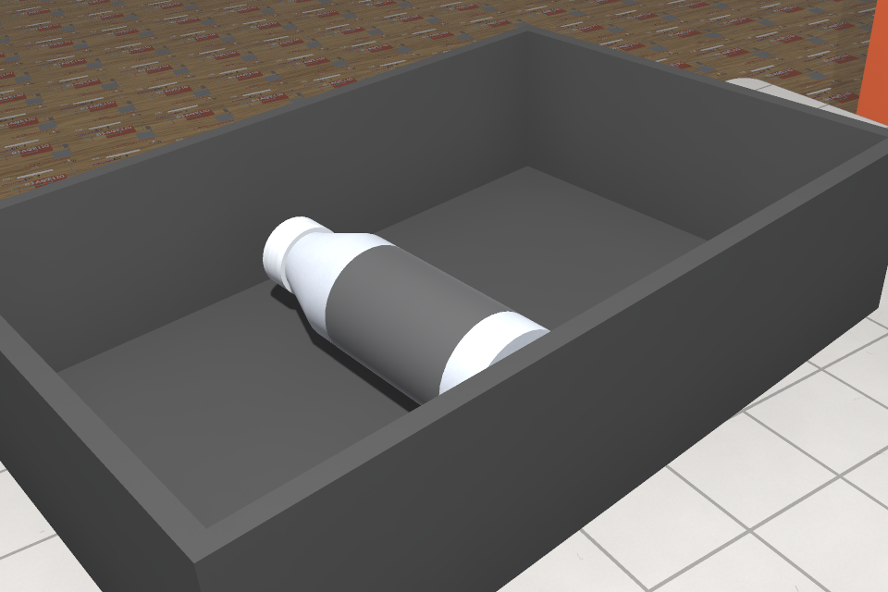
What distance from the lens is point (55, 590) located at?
30.5 cm

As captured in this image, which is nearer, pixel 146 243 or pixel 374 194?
pixel 146 243

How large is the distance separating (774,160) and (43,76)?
2.78 meters

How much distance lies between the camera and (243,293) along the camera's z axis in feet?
1.44

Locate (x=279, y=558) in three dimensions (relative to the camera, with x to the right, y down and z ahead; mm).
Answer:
(-37, 59, 229)

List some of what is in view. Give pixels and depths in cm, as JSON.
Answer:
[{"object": "bottle", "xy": [393, 308], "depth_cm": 35.0}]

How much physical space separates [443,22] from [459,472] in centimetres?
296.5

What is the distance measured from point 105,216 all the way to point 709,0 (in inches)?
121.27

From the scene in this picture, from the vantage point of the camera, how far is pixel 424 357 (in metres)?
0.34

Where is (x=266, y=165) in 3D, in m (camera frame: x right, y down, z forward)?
(-0.073, -0.054, 0.423)

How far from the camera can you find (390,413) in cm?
36.5

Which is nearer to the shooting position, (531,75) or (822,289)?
(822,289)

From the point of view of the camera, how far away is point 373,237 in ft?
1.27

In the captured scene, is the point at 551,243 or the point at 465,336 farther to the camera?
the point at 551,243

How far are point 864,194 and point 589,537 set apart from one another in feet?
0.53

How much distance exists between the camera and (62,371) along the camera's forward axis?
0.40 metres

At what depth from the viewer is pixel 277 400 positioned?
0.37 metres

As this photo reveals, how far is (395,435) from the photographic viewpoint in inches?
9.58
